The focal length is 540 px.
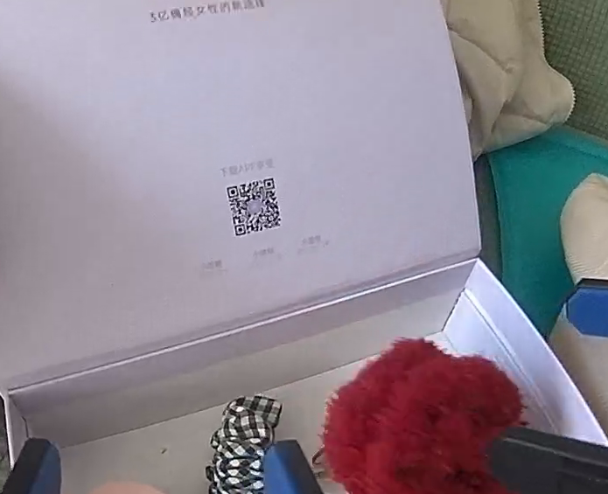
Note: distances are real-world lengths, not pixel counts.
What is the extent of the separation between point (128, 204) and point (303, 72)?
0.07 meters

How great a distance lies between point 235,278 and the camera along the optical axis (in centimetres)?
16.8

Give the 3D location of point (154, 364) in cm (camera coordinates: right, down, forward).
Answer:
(-4.7, 3.7, 16.2)

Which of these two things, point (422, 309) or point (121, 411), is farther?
point (422, 309)

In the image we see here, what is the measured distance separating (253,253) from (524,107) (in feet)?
0.96

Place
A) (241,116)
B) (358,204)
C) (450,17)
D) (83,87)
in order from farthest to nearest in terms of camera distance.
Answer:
(450,17)
(358,204)
(241,116)
(83,87)

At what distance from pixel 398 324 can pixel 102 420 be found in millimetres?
117

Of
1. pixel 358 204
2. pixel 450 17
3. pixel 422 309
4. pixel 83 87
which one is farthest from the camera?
pixel 450 17

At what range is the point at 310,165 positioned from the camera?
6.82 inches

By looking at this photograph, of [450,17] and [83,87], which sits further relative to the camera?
[450,17]

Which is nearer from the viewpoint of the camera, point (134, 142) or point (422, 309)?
point (134, 142)

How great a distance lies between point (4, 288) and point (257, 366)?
0.298ft

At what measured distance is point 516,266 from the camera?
1.029 feet

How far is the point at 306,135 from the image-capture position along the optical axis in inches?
6.74

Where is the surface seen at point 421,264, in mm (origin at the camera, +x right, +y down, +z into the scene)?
(44, 6, 198)

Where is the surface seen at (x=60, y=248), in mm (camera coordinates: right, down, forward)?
(-70, 0, 144)

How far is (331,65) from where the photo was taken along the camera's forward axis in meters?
0.17

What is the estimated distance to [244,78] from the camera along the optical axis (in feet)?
0.53

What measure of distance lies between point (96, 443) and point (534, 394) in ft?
0.57

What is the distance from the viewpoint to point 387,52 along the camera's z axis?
0.18 m

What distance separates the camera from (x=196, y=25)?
0.500ft

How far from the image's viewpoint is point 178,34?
150mm

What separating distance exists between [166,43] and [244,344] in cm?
9.9
